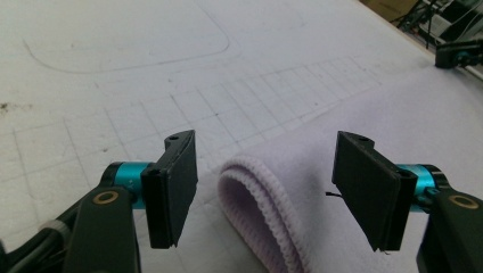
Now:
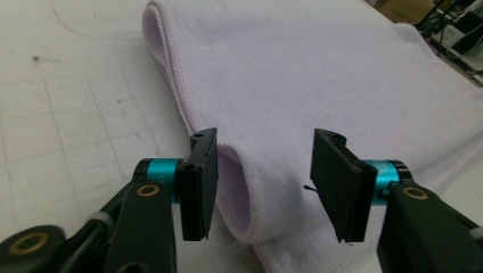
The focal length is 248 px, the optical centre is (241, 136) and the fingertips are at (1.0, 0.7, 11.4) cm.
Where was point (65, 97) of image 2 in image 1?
[40, 152]
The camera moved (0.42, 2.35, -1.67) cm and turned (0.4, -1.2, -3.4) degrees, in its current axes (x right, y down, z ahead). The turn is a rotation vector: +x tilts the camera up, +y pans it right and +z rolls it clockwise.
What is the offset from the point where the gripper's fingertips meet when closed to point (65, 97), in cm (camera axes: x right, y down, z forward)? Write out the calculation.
In image 1: (40, 152)
Lens distortion: small
Corrected for the turn = (40, 152) rotated by (-0.4, 1.2, 3.4) degrees = (48, 142)
Parallax in y = 142 - 97 = 45 px
Pixels from centre = 142 - 136 = 6 px
Depth = (focal length * move down - pixels from centre * move ahead) / parallax = (248 * 2.35 - 6 * (-1.67)) / 45 = (582.8 - (-10.02)) / 45 = 592.82 / 45 = 13.2 cm
Right of the camera = (x - centre x) * depth / focal length = (65 - 241) * 13.2 / 248 = -9.4 cm
Down from the camera = (y - centre y) * depth / focal length = (97 - 136) * 13.2 / 248 = -2.1 cm
From the fingertips = (right, down, depth) - fingertips = (-9.4, -2.1, 13.2) - (1.0, 0.7, 11.4) = (-10.4, -2.8, 1.8) cm
Between the fingers? no
